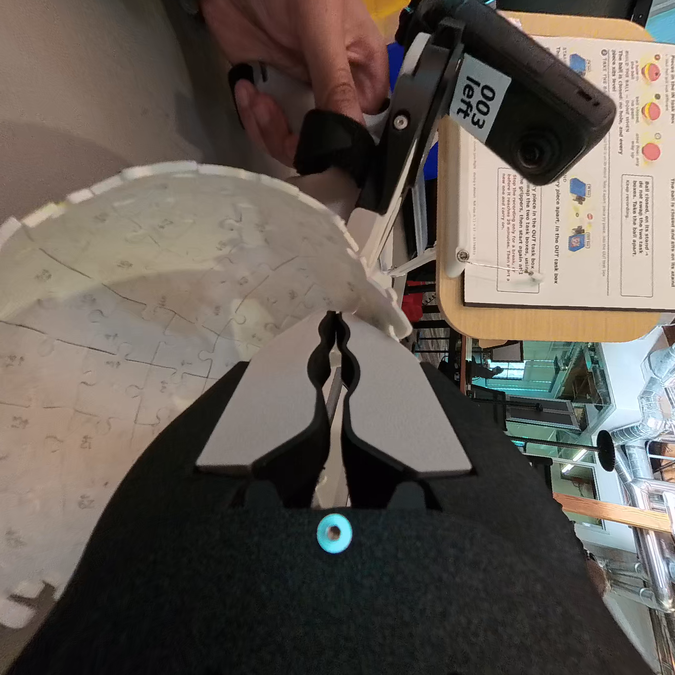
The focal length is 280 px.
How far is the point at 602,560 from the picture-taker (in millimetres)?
4095

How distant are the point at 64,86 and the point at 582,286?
1.330ft

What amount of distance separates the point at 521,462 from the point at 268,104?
0.650ft

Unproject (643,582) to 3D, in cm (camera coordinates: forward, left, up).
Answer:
(358.9, -388.3, -309.9)

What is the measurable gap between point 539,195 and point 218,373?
1.131 feet

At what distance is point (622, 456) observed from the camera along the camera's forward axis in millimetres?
4275

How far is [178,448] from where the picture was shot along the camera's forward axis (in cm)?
6.7

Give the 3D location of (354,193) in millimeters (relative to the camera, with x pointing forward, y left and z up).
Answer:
(141, -8, 72)

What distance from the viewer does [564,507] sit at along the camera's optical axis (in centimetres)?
362.6

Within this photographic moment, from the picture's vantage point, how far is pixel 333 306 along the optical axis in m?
0.133

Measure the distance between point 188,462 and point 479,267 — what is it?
0.296m

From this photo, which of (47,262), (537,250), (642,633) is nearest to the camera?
(47,262)

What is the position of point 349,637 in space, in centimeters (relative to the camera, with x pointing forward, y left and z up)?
(3.9, -0.2, -4.1)

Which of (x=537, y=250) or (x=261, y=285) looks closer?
(x=261, y=285)

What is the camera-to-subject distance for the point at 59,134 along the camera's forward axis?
0.114m

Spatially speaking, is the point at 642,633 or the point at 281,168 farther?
the point at 642,633

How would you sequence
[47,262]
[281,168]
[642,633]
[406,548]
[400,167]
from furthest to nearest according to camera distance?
[642,633]
[281,168]
[400,167]
[47,262]
[406,548]

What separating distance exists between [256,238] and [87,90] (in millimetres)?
104

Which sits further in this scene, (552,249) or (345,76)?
(552,249)

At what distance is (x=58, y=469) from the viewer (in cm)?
9.5

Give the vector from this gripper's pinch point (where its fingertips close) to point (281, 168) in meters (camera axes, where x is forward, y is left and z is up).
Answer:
(0.094, 0.047, 0.131)

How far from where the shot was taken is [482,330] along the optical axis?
287 millimetres

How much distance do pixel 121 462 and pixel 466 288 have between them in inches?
11.38

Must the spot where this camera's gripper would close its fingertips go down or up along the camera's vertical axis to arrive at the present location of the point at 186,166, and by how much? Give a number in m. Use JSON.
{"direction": "up", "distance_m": 0.033}

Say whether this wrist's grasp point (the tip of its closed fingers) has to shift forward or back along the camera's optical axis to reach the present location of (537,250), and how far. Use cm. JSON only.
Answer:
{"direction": "forward", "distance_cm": 14.6}

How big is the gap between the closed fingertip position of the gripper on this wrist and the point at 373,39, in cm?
15.1

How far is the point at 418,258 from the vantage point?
1.149 ft
